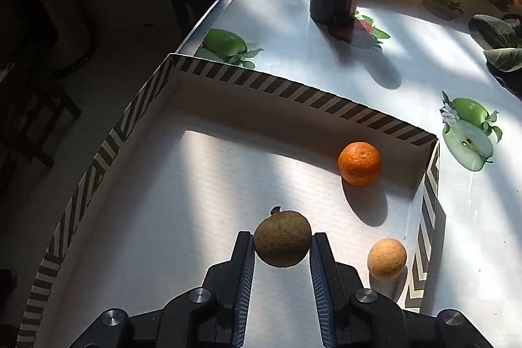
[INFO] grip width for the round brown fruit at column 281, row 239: 0.023 metres
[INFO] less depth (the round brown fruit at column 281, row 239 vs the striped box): The round brown fruit
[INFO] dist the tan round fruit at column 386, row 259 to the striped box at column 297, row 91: 0.132 metres
